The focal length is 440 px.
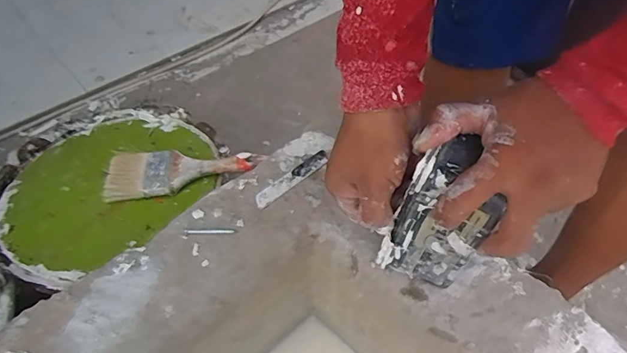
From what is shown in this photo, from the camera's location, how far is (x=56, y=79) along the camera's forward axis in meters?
1.14

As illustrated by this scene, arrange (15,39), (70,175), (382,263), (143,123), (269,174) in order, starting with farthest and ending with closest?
1. (15,39)
2. (143,123)
3. (70,175)
4. (269,174)
5. (382,263)

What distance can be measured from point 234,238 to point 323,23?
891 millimetres

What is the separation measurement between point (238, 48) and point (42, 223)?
2.462 feet

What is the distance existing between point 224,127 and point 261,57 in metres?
0.28

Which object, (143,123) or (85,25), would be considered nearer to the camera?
(143,123)

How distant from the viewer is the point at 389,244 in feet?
1.21

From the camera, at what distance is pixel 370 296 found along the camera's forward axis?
43.6cm

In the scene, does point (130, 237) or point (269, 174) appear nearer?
point (269, 174)

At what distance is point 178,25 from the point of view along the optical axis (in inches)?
45.96

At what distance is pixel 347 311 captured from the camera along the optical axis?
506mm

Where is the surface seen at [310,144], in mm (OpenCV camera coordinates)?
(-3, -36, 502)

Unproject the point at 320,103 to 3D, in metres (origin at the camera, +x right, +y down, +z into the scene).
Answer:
(0.016, -0.164, 0.984)

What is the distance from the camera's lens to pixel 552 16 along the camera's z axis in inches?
19.71

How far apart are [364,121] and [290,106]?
0.68 m

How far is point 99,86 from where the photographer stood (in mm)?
1022

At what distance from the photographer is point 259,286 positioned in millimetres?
431

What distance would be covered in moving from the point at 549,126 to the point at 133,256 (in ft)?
1.17

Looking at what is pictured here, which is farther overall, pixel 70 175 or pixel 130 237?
pixel 70 175

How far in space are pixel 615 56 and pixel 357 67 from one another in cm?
15.6

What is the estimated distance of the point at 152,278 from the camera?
0.39m

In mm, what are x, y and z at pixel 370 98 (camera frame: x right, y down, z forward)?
(40, -55, 308)

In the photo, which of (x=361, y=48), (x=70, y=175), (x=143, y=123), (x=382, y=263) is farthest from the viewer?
(x=143, y=123)
